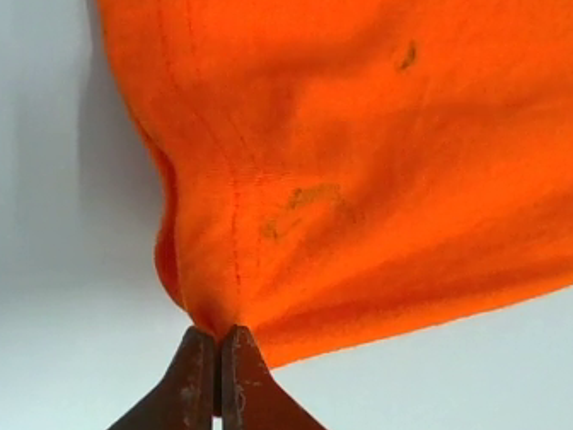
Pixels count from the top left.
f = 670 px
What depth would a depth sensor at the camera report for the orange shirt at (442,70), in inches? Leave out the unit.
Answer: 7.2
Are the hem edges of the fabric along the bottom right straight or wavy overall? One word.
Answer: Straight
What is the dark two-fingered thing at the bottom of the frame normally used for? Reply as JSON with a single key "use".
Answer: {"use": "gripping and holding objects"}
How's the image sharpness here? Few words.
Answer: Slightly soft, a bit blurry
